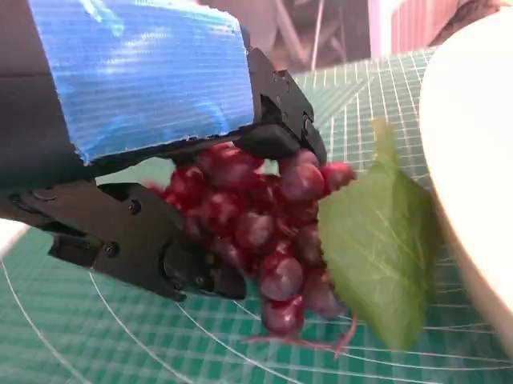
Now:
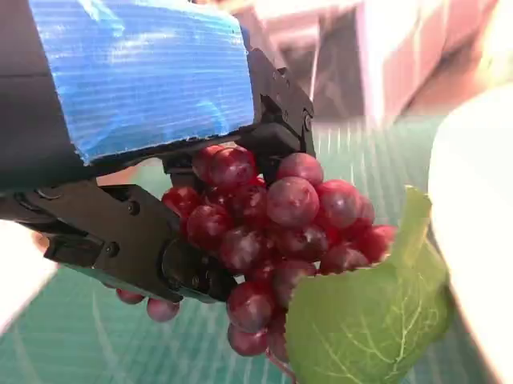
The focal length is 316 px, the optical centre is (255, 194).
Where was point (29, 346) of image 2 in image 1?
[20, 270]
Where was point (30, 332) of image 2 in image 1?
[21, 258]
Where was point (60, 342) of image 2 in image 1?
[49, 265]
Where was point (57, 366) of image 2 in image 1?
[46, 286]
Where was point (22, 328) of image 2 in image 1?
[13, 255]
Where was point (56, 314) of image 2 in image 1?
[45, 242]
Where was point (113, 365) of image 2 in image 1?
[98, 282]
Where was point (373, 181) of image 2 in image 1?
[369, 105]
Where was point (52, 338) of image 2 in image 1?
[42, 262]
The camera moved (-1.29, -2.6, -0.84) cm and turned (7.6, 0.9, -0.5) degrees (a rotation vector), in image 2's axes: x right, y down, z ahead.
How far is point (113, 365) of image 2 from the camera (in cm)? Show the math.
Same point in image 1: (98, 282)
Lens distortion: small
Corrected for the turn = (98, 282) rotated by (-7.6, -0.9, 0.5) degrees = (83, 329)
Parallax in y = 329 - 365 = -36 px
Pixels from centre = 329 - 194 = 135 px
Depth = (focal length * move down - pixels from centre * move ahead) / parallax = (316 * (-2.6) - 135 * (-0.84)) / (-36) = (-821.6 - (-113.4)) / (-36) = -708.2 / (-36) = 19.7 cm
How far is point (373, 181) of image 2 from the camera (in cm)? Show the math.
Same point in image 1: (369, 105)
Lens distortion: small
Corrected for the turn = (369, 105) rotated by (-7.6, -0.9, 0.5) degrees = (361, 150)
Parallax in y = 150 - 181 = -31 px
Pixels from centre = 150 - 194 = -44 px
Depth = (focal length * move down - pixels from centre * move ahead) / parallax = (316 * (-2.6) - (-44) * (-0.84)) / (-31) = (-821.6 - 36.96) / (-31) = -858.56 / (-31) = 27.7 cm
